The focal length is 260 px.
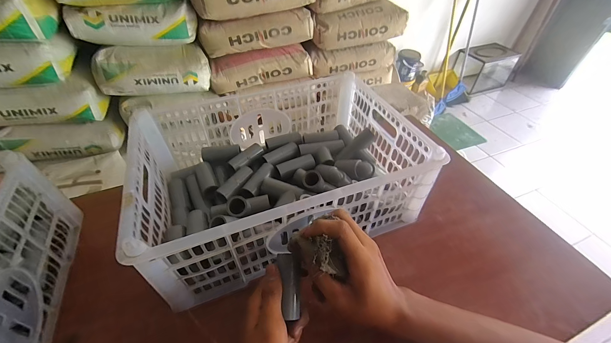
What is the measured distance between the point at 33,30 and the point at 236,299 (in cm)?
89.5

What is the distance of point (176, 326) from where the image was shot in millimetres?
340

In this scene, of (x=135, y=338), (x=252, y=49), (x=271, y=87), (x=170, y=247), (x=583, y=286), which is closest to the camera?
(x=170, y=247)

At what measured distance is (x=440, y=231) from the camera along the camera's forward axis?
0.443m

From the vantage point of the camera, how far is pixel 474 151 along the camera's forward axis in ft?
5.657

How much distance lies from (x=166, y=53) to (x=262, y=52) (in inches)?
13.08

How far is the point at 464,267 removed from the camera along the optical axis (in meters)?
0.404

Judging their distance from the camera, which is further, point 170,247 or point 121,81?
point 121,81

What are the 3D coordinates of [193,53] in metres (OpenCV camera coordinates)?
(-0.391, -0.411, 0.922)

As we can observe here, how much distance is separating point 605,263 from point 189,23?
2.073 metres

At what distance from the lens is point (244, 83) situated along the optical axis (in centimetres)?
102.4

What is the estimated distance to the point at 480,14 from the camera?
7.011 ft

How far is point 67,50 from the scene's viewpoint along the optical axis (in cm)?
78.9

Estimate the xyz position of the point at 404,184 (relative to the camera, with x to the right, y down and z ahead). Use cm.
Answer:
(17.4, 2.3, 46.4)

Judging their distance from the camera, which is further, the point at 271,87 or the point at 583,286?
the point at 271,87

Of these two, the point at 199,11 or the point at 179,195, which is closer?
the point at 179,195

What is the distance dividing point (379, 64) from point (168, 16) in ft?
2.828

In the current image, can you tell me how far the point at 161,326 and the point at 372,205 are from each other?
12.71 inches

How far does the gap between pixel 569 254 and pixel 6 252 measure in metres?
0.759

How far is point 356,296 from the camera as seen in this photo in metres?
0.277

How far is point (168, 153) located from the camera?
0.483 m

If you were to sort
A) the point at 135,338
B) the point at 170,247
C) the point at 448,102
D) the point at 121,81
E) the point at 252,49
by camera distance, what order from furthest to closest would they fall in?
1. the point at 448,102
2. the point at 252,49
3. the point at 121,81
4. the point at 135,338
5. the point at 170,247

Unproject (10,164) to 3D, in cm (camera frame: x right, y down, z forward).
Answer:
(-37.9, -0.9, 34.1)
